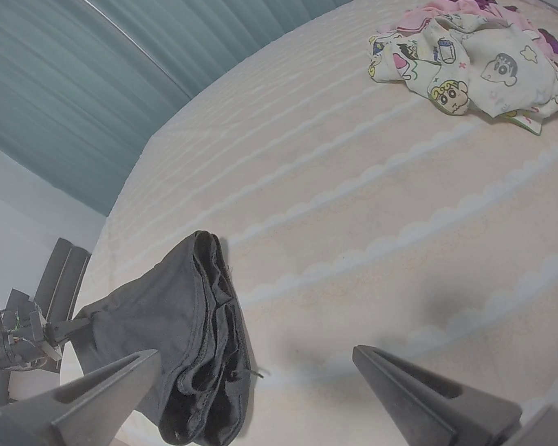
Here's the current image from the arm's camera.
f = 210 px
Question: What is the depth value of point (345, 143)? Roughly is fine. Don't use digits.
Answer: Twenty-five centimetres

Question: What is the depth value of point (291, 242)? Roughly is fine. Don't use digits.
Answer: Twenty-one centimetres

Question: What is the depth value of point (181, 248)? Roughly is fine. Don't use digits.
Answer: Twenty-two centimetres

